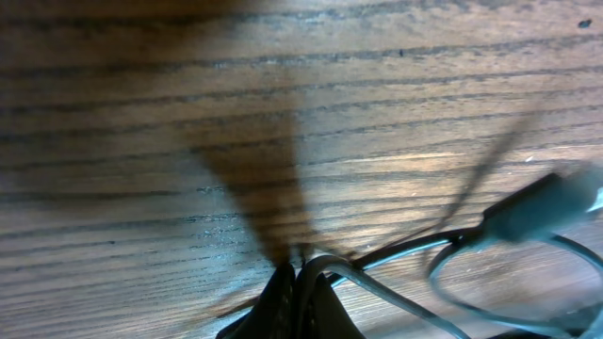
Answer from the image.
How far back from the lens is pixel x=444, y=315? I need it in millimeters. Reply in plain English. The estimated depth of pixel x=444, y=315 from the camera is 219 mm.
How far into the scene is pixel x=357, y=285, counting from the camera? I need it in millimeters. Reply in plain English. Measured from the camera, pixel x=357, y=285 is 124 mm away.
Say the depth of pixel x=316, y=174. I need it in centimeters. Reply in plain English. Pixel x=316, y=174 is at a depth of 6.8 cm.
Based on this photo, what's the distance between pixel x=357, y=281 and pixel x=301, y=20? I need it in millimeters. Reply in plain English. Going straight from pixel x=357, y=281 to pixel x=301, y=20 covers 99 mm.
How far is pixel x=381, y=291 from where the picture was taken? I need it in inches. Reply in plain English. Pixel x=381, y=291 appears at a camera distance of 5.2 in.
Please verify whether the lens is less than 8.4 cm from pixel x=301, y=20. yep
